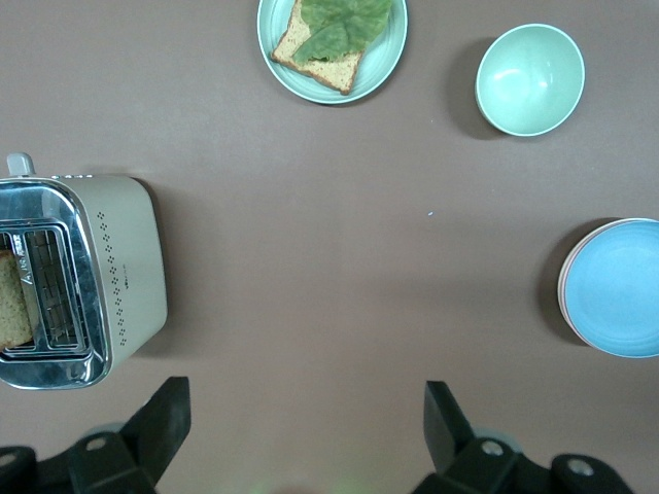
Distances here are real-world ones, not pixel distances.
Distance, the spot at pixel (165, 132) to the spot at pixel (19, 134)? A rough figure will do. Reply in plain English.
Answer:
A string stretched from the spot at pixel (165, 132) to the spot at pixel (19, 134) would measure 22 centimeters.
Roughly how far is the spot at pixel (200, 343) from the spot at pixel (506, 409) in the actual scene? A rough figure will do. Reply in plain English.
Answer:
The spot at pixel (506, 409) lies at a distance from the spot at pixel (200, 343) of about 51 centimeters.
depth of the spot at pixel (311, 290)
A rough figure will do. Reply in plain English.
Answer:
The spot at pixel (311, 290) lies at roughly 62 centimeters from the camera.
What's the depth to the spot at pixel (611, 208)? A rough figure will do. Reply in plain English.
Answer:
The image puts the spot at pixel (611, 208) at a depth of 58 centimeters.
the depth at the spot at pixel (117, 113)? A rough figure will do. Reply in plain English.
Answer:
The image puts the spot at pixel (117, 113) at a depth of 58 centimeters.
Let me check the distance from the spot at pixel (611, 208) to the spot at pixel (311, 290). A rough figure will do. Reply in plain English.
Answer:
Taking depth into account, the spot at pixel (611, 208) and the spot at pixel (311, 290) are 46 centimeters apart.
